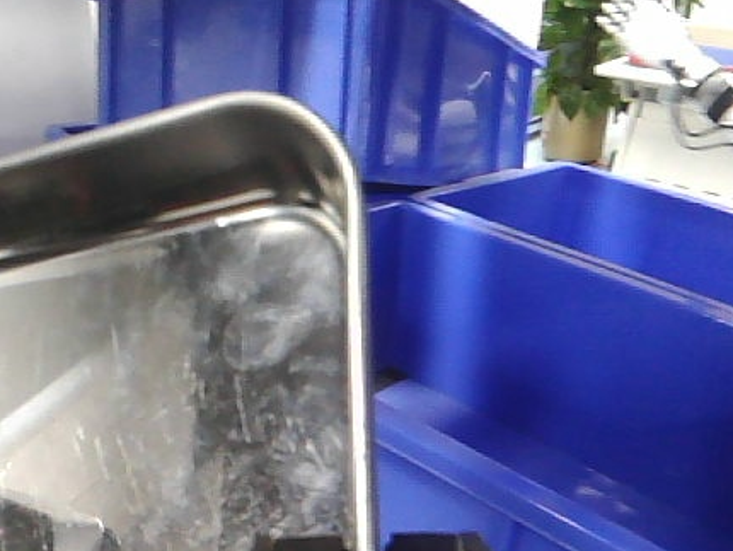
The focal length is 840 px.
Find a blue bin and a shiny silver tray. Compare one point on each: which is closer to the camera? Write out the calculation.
Blue bin: at (423, 84), depth ~ 76.9 cm
Shiny silver tray: at (86, 347), depth ~ 19.9 cm
Comparison: 19.9 < 76.9
Closer to the camera: shiny silver tray
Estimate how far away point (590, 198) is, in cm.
97.3
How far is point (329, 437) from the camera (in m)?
0.158
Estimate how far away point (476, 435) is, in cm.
75.6
